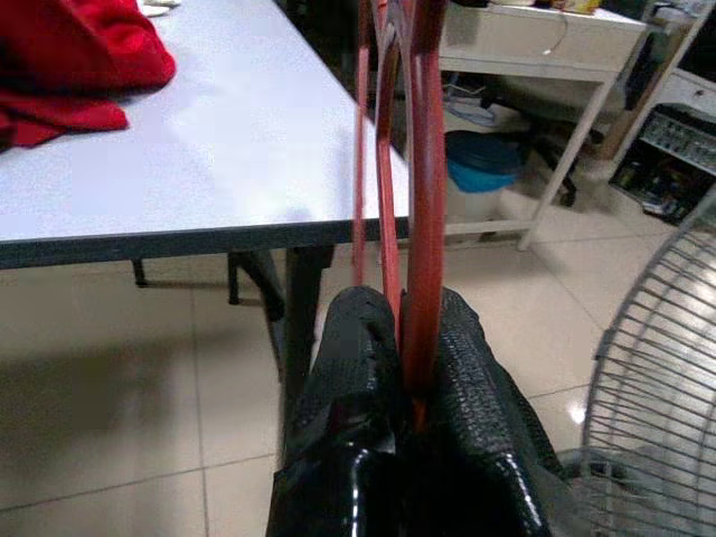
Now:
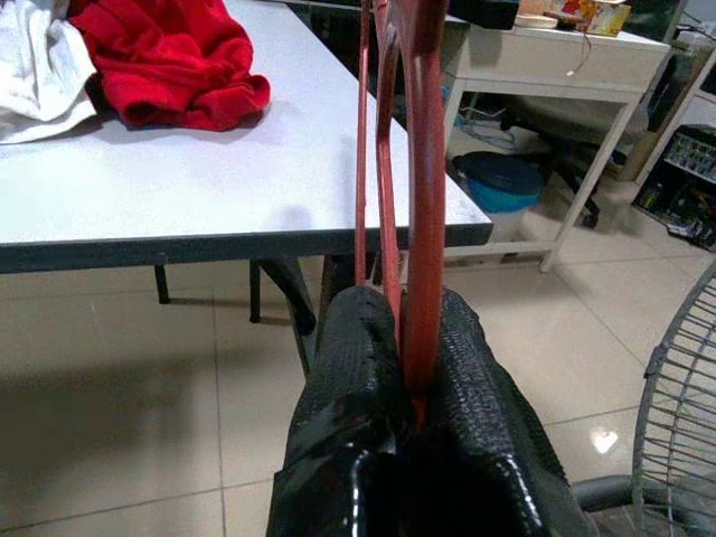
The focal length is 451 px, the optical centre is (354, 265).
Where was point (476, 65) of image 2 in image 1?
[454, 44]
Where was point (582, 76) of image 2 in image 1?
[559, 55]
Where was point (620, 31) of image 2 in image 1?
[597, 9]
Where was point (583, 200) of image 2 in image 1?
[560, 179]
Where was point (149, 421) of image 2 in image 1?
[128, 404]
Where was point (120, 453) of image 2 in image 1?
[99, 437]
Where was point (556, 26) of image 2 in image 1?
[533, 3]
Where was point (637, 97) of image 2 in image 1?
[612, 77]
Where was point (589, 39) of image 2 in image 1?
[565, 17]
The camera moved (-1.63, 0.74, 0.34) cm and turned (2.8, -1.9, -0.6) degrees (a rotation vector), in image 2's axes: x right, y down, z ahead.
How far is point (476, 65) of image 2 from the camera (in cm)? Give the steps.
In image 1: (454, 44)
Lens distortion: small
With the camera's turn undone = (454, 44) rotated by (-2.8, 1.9, 0.6) degrees = (470, 70)
Disparity in x = 470 - 476 = -6 px, too small to triangulate
Estimated depth ≈ 98.8 cm
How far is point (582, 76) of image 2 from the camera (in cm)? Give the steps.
In image 1: (559, 55)
Lens distortion: small
With the camera's turn undone = (559, 55) rotated by (-2.8, 1.9, 0.6) degrees = (575, 80)
Disparity in x = 575 - 582 = -7 px, too small to triangulate
Estimated depth ≈ 105.9 cm
